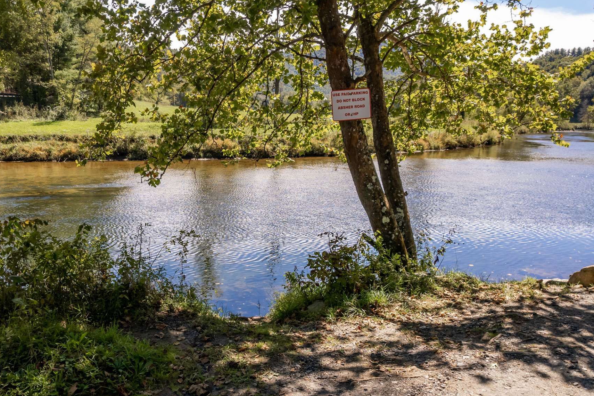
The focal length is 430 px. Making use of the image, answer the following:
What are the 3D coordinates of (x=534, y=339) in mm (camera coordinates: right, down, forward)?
(2516, 1496, 4605)

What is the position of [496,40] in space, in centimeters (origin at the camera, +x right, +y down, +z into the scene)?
(357, -282, 776)

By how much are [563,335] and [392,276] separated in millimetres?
2316

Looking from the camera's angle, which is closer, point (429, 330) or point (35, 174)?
point (429, 330)

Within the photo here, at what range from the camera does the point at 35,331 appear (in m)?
4.30

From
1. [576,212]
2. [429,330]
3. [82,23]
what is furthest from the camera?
[82,23]

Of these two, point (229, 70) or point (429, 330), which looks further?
point (229, 70)

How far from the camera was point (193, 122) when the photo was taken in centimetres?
611

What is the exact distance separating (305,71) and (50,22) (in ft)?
144

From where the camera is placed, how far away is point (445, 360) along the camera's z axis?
14.1 feet

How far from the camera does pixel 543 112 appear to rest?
7.58 m

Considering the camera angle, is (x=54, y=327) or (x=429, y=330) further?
(x=429, y=330)

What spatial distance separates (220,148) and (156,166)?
25137 mm

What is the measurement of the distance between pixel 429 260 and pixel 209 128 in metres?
4.18

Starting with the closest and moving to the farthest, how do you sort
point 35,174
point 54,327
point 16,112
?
point 54,327, point 35,174, point 16,112

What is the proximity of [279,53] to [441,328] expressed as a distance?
5.49 m

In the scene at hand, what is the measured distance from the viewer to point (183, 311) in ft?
19.7

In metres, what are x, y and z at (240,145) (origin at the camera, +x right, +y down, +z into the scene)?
(-1.24, -1.16, 9.49)

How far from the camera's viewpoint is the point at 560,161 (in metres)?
30.3

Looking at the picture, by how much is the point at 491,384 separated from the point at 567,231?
11773mm

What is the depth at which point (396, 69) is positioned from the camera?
28.5ft

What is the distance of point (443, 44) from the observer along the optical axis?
6.94 m

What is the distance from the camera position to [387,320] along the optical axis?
5514mm
